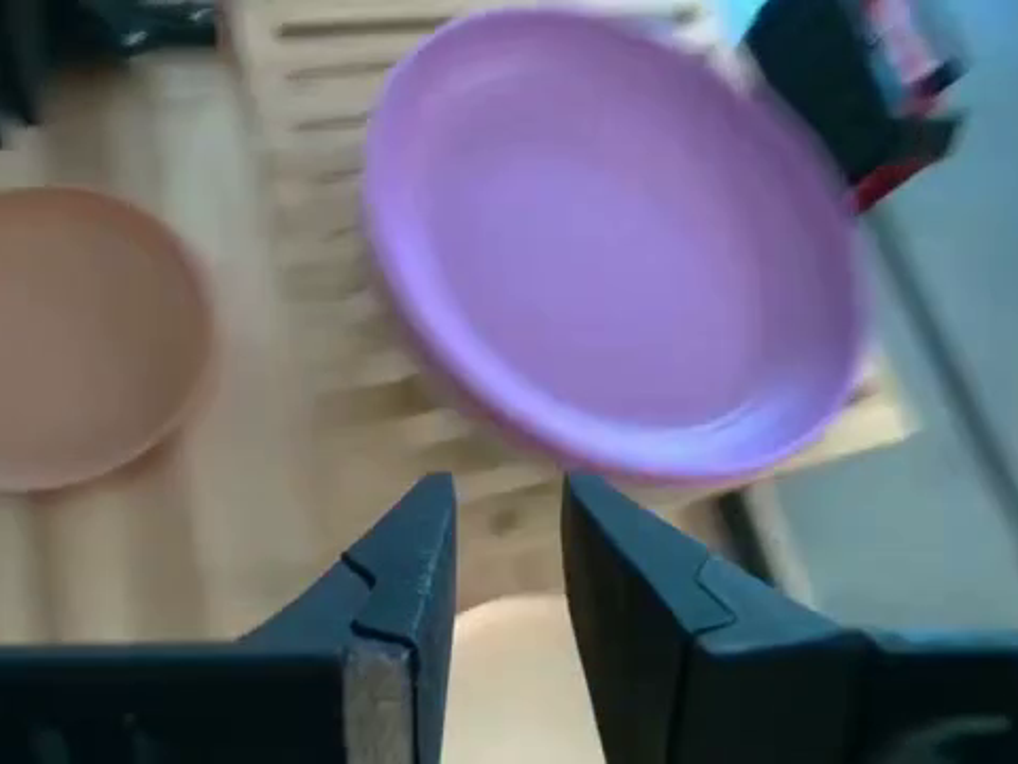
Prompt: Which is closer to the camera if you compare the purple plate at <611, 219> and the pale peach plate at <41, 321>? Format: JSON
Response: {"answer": "purple plate"}

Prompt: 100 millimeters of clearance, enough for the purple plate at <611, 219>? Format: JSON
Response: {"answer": false}

